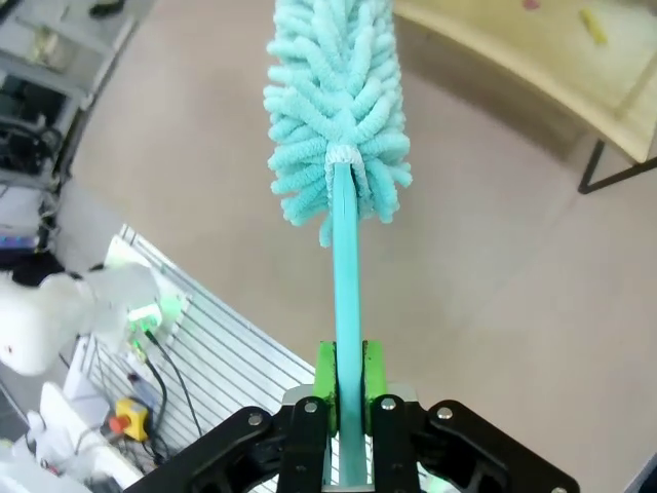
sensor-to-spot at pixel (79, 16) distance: 1.776 m
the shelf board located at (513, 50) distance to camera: 0.271 m
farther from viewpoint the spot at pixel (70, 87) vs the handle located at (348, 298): the spot at pixel (70, 87)
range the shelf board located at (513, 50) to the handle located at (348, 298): 0.297 m
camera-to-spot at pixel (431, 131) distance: 0.448 m
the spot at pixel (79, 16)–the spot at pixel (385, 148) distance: 2.908 m
